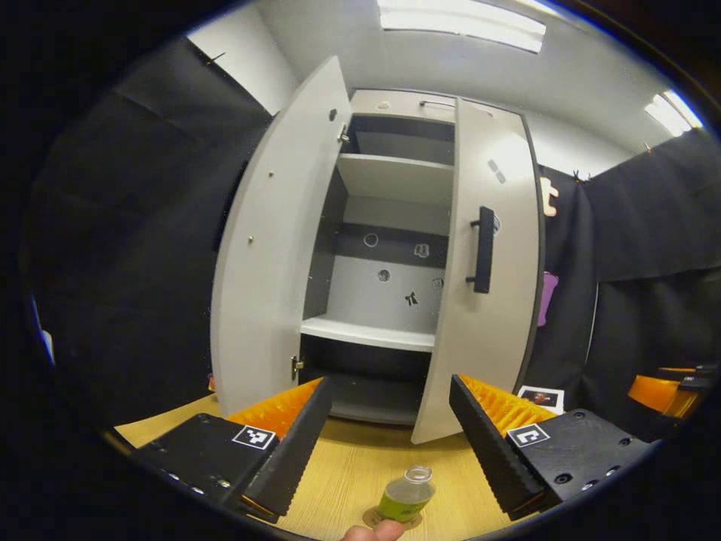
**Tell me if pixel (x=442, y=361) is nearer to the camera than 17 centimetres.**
nope

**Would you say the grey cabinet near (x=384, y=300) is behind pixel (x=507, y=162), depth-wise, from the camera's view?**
yep

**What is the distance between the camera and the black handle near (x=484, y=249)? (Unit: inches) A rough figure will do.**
13 inches

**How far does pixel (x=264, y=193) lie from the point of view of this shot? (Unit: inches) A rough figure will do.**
10 inches

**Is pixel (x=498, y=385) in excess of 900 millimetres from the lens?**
nope

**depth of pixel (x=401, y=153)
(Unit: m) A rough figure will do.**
0.68 metres

